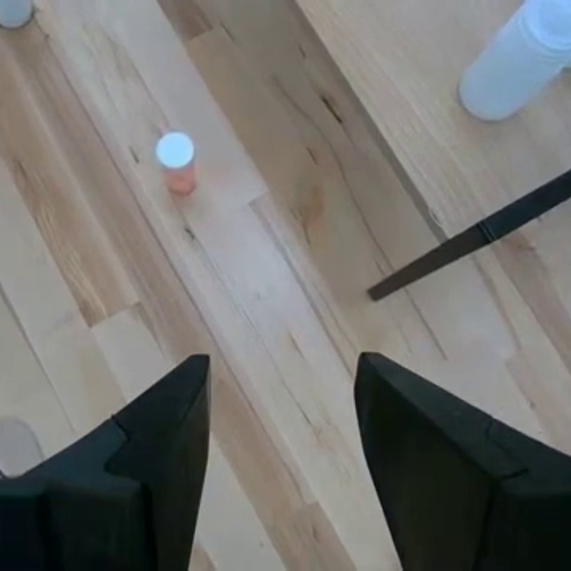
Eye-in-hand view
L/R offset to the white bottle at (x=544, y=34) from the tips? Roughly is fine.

right 12 centimetres

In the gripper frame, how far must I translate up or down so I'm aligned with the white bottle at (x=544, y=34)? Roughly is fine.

up 8 centimetres

